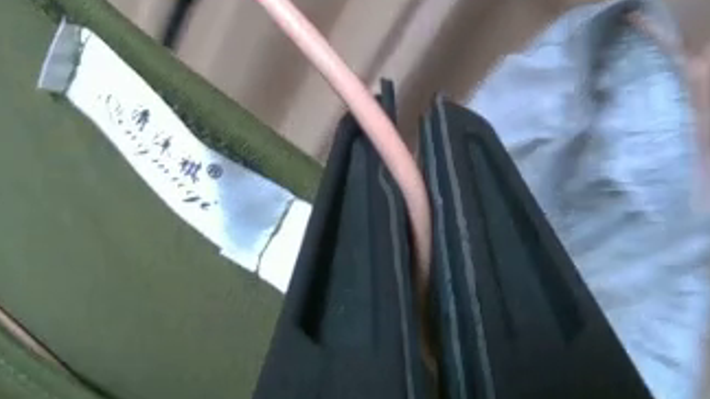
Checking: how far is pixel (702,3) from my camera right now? Maybe 57.7 cm.
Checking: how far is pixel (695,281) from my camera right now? Maybe 35.8 cm.
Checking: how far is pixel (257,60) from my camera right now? Maybe 100.2 cm.
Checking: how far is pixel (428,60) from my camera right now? Maybe 74.2 cm.
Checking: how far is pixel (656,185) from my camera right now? Maybe 43.5 cm.
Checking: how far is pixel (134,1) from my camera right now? Maybe 121.7 cm.
